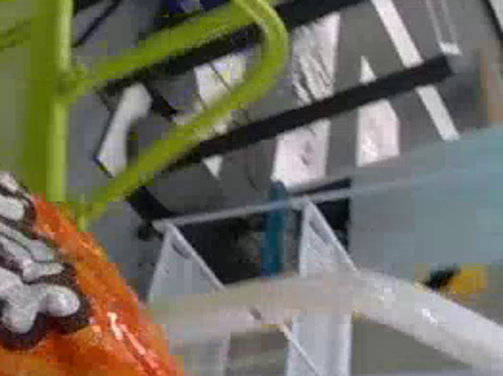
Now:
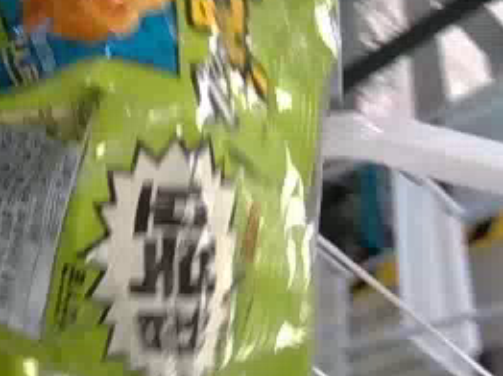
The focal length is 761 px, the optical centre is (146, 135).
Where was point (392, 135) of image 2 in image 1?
[422, 308]
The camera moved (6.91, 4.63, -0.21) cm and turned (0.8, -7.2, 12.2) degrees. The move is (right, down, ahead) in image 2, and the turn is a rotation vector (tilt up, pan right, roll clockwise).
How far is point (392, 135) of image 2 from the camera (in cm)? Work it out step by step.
In image 1: (422, 308)
Lens distortion: small
Without the rotation = (422, 308) rotated by (-0.8, 7.2, -12.2) degrees = (571, 253)
Parallax in x = 571 - 392 = 179 px
Pixels from centre = 571 - 146 = 425 px
Depth = (focal length * move right - pixels from centre * move ahead) / parallax = (761 * 6.91 - 425 * (-0.21)) / 179 = (5258.51 - (-89.25)) / 179 = 5347.76 / 179 = 29.9 cm
